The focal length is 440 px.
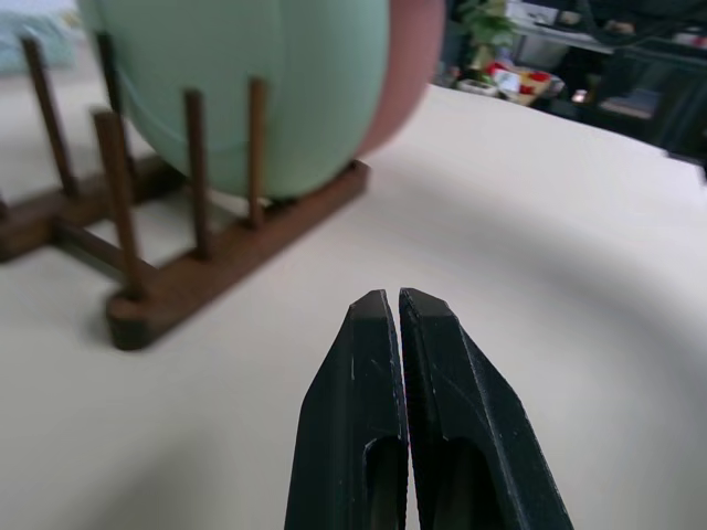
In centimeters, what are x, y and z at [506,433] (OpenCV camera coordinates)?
(2.2, 2.4, 6.2)

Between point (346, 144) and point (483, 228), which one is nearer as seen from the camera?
point (346, 144)

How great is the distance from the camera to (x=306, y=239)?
0.267m

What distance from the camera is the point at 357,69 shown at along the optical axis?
0.626ft

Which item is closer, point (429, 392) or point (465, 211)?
point (429, 392)

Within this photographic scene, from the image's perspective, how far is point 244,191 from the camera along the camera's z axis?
240mm

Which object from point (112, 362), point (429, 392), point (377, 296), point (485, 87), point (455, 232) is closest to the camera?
point (429, 392)

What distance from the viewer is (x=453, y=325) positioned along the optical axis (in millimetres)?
80

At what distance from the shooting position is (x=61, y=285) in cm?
20.6

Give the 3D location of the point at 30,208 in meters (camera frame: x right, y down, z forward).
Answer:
(-0.166, -0.030, 0.221)

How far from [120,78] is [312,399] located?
23.9 cm

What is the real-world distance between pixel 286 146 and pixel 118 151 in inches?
3.33

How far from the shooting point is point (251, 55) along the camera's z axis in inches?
7.51

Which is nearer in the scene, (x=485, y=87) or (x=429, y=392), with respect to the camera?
(x=429, y=392)

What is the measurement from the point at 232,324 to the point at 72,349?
65 millimetres

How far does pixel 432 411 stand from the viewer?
64mm

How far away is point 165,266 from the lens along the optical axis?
19.9 centimetres

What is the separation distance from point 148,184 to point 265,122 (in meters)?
0.111

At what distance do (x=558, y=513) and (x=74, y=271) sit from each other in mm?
232

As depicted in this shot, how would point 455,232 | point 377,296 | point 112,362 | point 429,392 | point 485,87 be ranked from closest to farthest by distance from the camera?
point 429,392 < point 377,296 < point 112,362 < point 455,232 < point 485,87

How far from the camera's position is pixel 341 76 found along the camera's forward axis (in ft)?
0.624

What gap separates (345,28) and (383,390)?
0.165 meters

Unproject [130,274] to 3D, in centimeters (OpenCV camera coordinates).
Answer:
(-8.8, 0.3, 17.2)
